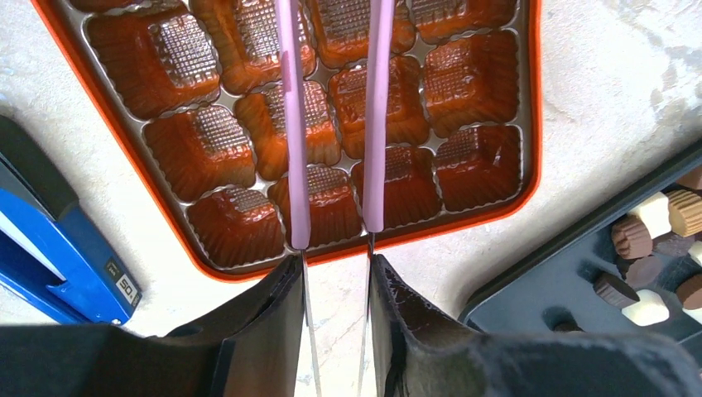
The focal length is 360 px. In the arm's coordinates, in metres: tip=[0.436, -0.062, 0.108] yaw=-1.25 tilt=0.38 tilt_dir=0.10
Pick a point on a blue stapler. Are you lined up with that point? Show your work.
Blue stapler: at (64, 272)
Going straight down, the gripper lands at: (331, 181)
Gap right in the image ≈ -0.166 m
Gap up in the image ≈ -0.049 m
Image right, in the arm's axes = (cos(yaw), sin(yaw)) = (cos(-1.25), sin(-1.25)) = (0.315, -0.949)
Image up, in the arm's axes = (-sin(yaw), cos(yaw)) = (0.949, 0.315)
Move = gap right · image right + gap up · image up = -0.166 · (0.315, -0.949) + (-0.049) · (0.949, 0.315) = (-0.099, 0.142) m
New position = tip + move = (0.436, -0.062) + (-0.099, 0.142) = (0.337, 0.080) m
Length of the move = √((-0.099)² + 0.142²) = 0.173 m
Lined up (within 0.02 m)? 0.173 ≥ 0.02, so no
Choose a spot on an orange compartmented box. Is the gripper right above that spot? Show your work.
Orange compartmented box: at (174, 61)
Going straight down, the gripper lands at: (331, 181)
Gap right in the image ≈ -0.082 m
Gap up in the image ≈ 0.070 m
Image right, in the arm's axes = (cos(yaw), sin(yaw)) = (cos(-1.25), sin(-1.25)) = (0.315, -0.949)
Image up, in the arm's axes = (-sin(yaw), cos(yaw)) = (0.949, 0.315)
Move = gap right · image right + gap up · image up = -0.082 · (0.315, -0.949) + 0.070 · (0.949, 0.315) = (0.041, 0.100) m
New position = tip + move = (0.436, -0.062) + (0.041, 0.100) = (0.477, 0.038) m
Length of the move = √(0.041² + 0.100²) = 0.108 m
Lined up (within 0.02 m)? 0.108 ≥ 0.02, so no
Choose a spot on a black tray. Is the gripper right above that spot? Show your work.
Black tray: at (540, 295)
Going straight down, the gripper lands at: (331, 181)
Gap right in the image ≈ 0.173 m
Gap up in the image ≈ -0.113 m
Image right, in the arm's axes = (cos(yaw), sin(yaw)) = (cos(-1.25), sin(-1.25)) = (0.315, -0.949)
Image up, in the arm's axes = (-sin(yaw), cos(yaw)) = (0.949, 0.315)
Move = gap right · image right + gap up · image up = 0.173 · (0.315, -0.949) + (-0.113) · (0.949, 0.315) = (-0.053, -0.200) m
New position = tip + move = (0.436, -0.062) + (-0.053, -0.200) = (0.383, -0.262) m
Length of the move = √((-0.053)² + (-0.200)²) = 0.207 m
Lined up (within 0.02 m)? 0.207 ≥ 0.02, so no
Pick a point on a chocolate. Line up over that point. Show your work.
Chocolate: at (632, 240)
Going straight down, the gripper lands at: (331, 181)
Gap right in the image ≈ 0.212 m
Gap up in the image ≈ -0.045 m
Image right, in the arm's axes = (cos(yaw), sin(yaw)) = (cos(-1.25), sin(-1.25)) = (0.315, -0.949)
Image up, in the arm's axes = (-sin(yaw), cos(yaw)) = (0.949, 0.315)
Move = gap right · image right + gap up · image up = 0.212 · (0.315, -0.949) + (-0.045) · (0.949, 0.315) = (0.024, -0.215) m
New position = tip + move = (0.436, -0.062) + (0.024, -0.215) = (0.460, -0.277) m
Length of the move = √(0.024² + (-0.215)²) = 0.216 m
Already lined up (within 0.02 m)? 0.216 ≥ 0.02, so no
